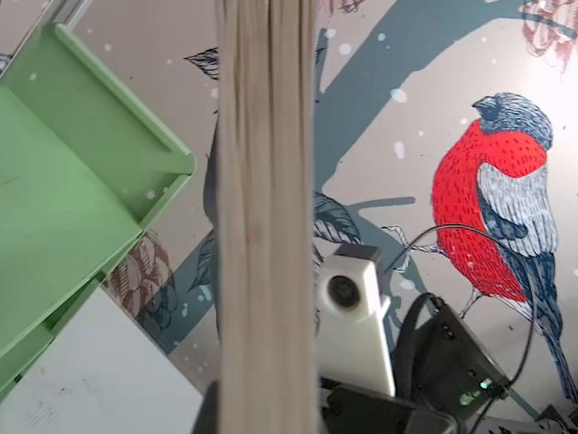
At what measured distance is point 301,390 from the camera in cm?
7.7

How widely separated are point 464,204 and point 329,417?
515 mm

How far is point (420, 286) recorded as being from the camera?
805 mm

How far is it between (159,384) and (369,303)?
55.9 cm

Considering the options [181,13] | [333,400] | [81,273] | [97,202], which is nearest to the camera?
[333,400]

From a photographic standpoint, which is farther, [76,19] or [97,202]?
[76,19]

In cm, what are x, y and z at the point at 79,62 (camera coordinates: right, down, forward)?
(-20.2, -13.9, 43.9)

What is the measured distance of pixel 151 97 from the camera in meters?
0.792

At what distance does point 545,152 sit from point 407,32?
0.828ft

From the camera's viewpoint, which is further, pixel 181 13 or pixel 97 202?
pixel 181 13

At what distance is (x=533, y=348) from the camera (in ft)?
2.687

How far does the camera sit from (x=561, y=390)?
83.7cm

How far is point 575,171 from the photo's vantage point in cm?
72.7

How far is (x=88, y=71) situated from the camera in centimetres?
44.1

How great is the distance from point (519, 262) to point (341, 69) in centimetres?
37.7

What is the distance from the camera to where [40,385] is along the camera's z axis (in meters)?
0.625

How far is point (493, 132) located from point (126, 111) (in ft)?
1.731

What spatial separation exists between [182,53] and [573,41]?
1.887ft

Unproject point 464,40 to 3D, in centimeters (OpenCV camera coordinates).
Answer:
(25.2, -23.9, 69.0)

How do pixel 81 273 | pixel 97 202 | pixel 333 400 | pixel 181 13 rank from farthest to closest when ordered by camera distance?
pixel 181 13 > pixel 97 202 > pixel 81 273 > pixel 333 400

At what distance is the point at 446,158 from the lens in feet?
2.434

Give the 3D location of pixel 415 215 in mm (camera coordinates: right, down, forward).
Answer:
(191, -10, 773)

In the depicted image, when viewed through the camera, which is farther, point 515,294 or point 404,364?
point 515,294
